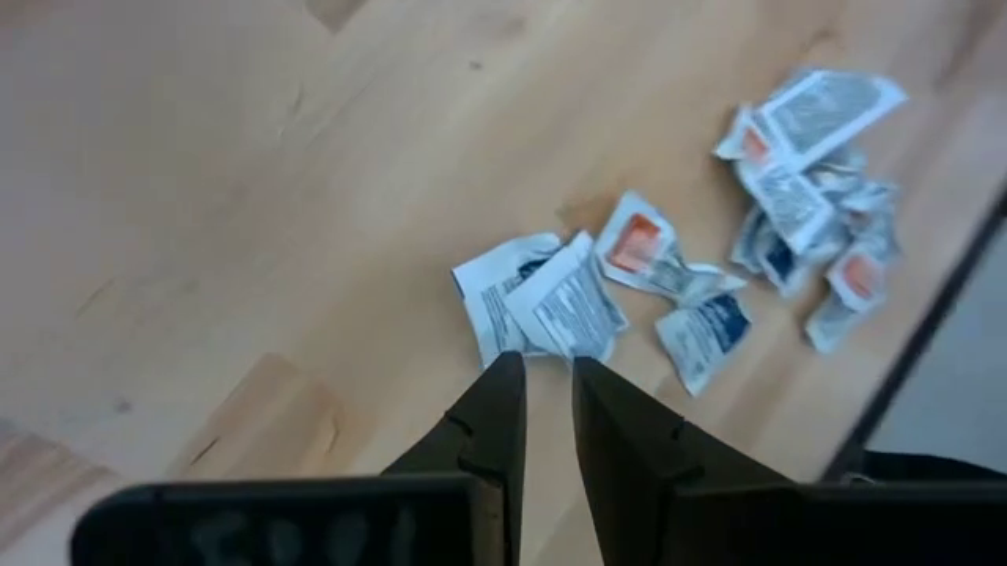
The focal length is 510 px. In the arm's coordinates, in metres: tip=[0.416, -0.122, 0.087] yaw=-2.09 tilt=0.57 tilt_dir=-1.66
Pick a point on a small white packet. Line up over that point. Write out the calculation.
Small white packet: at (829, 104)
Going straight down, the gripper lands at: (435, 324)
Offset right in the picture ≈ 0.168 m
Offset up in the picture ≈ 0.083 m
Picture right, in the arm's axes = (cos(yaw), sin(yaw)) = (cos(-2.09), sin(-2.09)) = (-0.496, -0.868)
Picture up, in the arm's axes = (-sin(yaw), cos(yaw)) = (0.868, -0.496)
Move = offset right × picture right + offset up × picture up = 0.168 × (-0.496, -0.868) + 0.083 × (0.868, -0.496) = (-0.011, -0.187) m
Goal = tip + move = (0.416, -0.122) + (-0.011, -0.187) = (0.405, -0.309) m
Distance to move = √((-0.011)² + (-0.187)²) = 0.187 m
Already lined up (within 0.02 m)? 0.187 ≥ 0.02, so no
